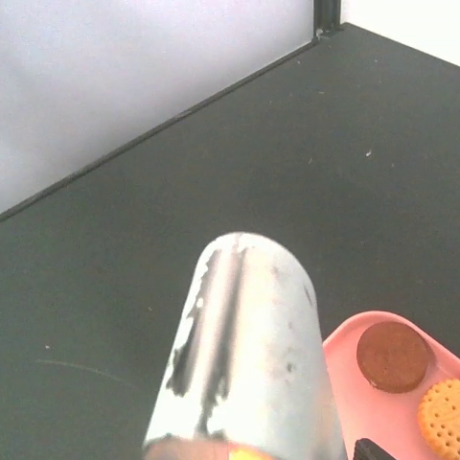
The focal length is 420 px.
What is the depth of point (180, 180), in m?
0.41
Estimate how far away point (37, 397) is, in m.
0.28
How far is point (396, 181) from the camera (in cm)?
38.2
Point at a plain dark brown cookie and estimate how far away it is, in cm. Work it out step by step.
Location: (392, 347)
Endpoints: (358, 345), (426, 368)
Apparent size = √((426 - 358)² + (368 - 345)²) = 72 px
Actual size ≈ 4.3 cm
Distance from the camera = focal length · actual size / apparent size = 420 · 4.3 / 72 = 25.1 cm
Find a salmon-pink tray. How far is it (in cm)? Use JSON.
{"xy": [378, 414], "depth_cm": 25.5}
